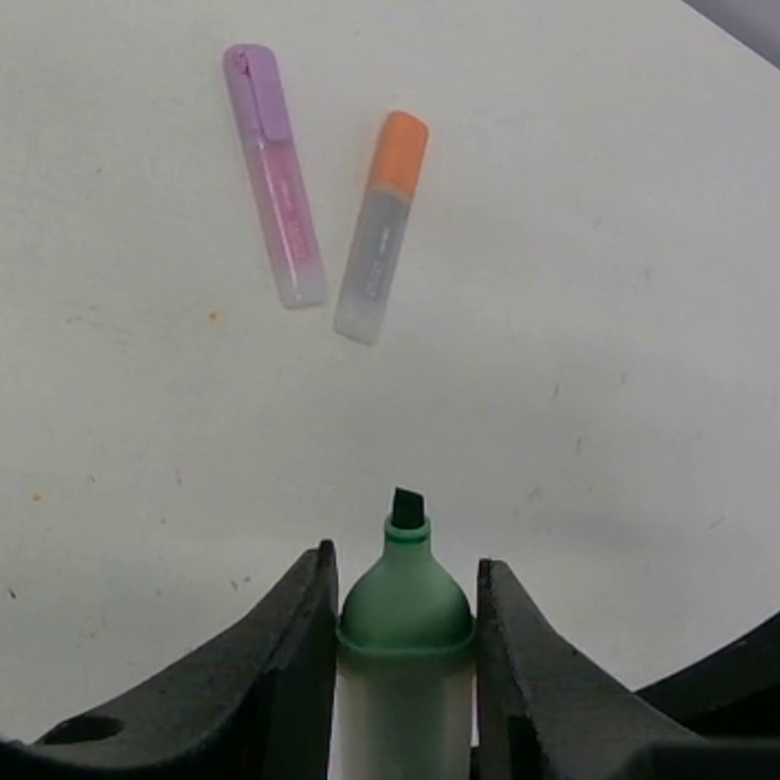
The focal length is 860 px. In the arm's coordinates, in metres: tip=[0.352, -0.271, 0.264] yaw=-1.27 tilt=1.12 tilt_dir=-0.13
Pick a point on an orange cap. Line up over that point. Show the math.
Orange cap: at (403, 137)
Spot straight below the gripper: (413, 575)
Offset right in the image: about 0.158 m
Offset up in the image: about 0.208 m
Image right, in the arm's axes = (cos(yaw), sin(yaw)) = (cos(-1.27), sin(-1.27)) = (0.296, -0.955)
Image up, in the arm's axes = (-sin(yaw), cos(yaw)) = (0.955, 0.296)
Move = offset right * image right + offset up * image up = 0.158 * (0.296, -0.955) + 0.208 * (0.955, 0.296) = (0.245, -0.089) m
Goal = tip + move = (0.352, -0.271) + (0.245, -0.089) = (0.597, -0.360) m
Distance to move = sqrt(0.245^2 + (-0.089)^2) = 0.261 m
Already lined up (within 0.02 m)? 0.261 >= 0.02, so no
